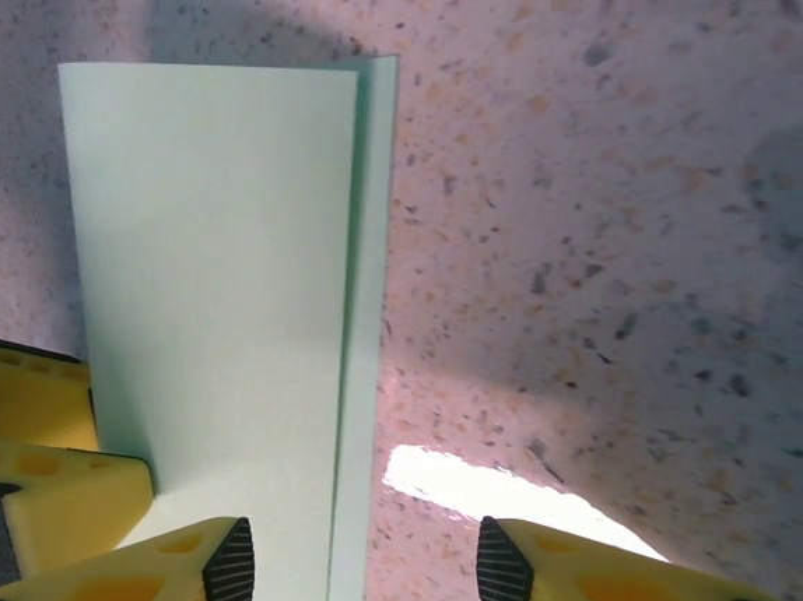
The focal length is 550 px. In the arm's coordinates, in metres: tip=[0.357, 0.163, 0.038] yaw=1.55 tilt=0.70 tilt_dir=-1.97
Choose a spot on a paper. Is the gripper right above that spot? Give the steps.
Paper: pixel (217, 252)
Where the gripper would land: (456, 476)
Offset right in the picture ~ -0.058 m
Offset up in the picture ~ 0.047 m
Picture right, in the arm's axes = (cos(yaw), sin(yaw)) = (cos(1.55), sin(1.55)) = (0.021, 1.000)
Picture up, in the arm's axes = (-sin(yaw), cos(yaw)) = (-1.000, 0.021)
Move = offset right * picture right + offset up * picture up = -0.058 * (0.021, 1.000) + 0.047 * (-1.000, 0.021) = (-0.048, -0.057) m
Goal = tip + move = (0.357, 0.163) + (-0.048, -0.057) = (0.309, 0.106) m
Distance to move = sqrt((-0.048)**2 + (-0.057)**2) = 0.075 m
Lined up (within 0.02 m)? 0.075 >= 0.02, so no
